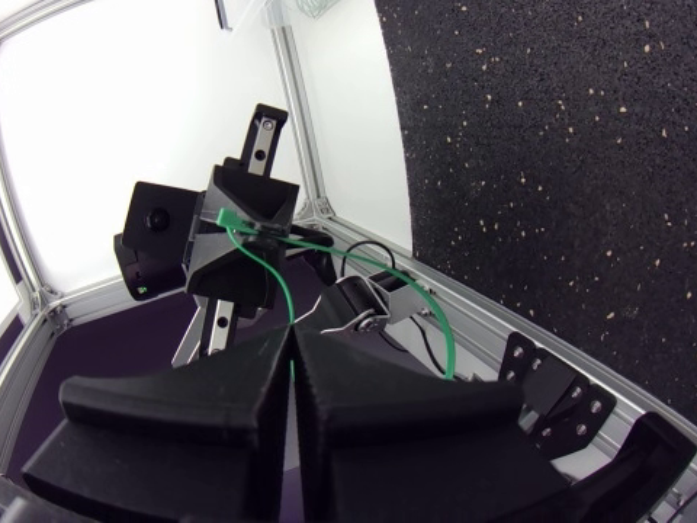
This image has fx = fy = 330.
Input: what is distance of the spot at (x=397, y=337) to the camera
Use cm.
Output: The spot at (x=397, y=337) sits about 69.9 centimeters away.
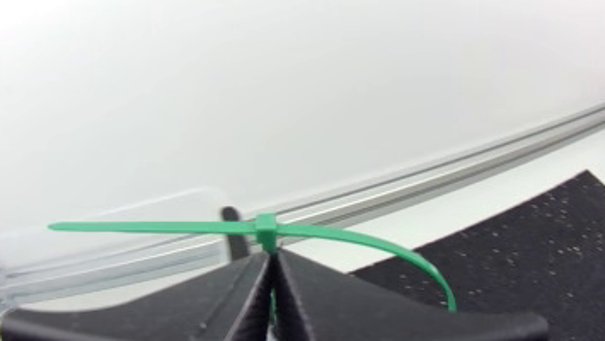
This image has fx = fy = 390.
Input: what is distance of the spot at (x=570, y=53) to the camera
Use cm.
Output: The spot at (x=570, y=53) sits about 57.0 centimeters away.
